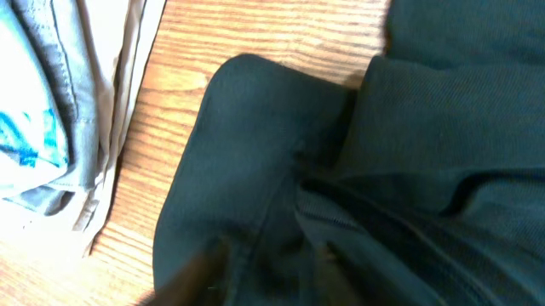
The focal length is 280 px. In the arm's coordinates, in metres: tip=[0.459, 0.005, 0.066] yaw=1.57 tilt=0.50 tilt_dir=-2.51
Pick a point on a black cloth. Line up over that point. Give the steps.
Black cloth: at (318, 170)
Going straight down, the gripper lands at: (307, 206)
Gap right in the picture ≈ 0.007 m
Gap up in the picture ≈ 0.021 m
Picture right, in the arm's axes = (cos(yaw), sin(yaw)) = (cos(1.57), sin(1.57)) = (0.001, 1.000)
Picture up, in the arm's axes = (-sin(yaw), cos(yaw)) = (-1.000, 0.001)
Move = gap right × picture right + gap up × picture up = 0.007 × (0.001, 1.000) + 0.021 × (-1.000, 0.001) = (-0.021, 0.007) m
Target = tip + move = (0.459, 0.005) + (-0.021, 0.007) = (0.438, 0.012) m
Distance to move = √((-0.021)² + 0.007²) = 0.022 m
Lined up before the move (within 0.02 m)? 0.022 ≥ 0.02, so no
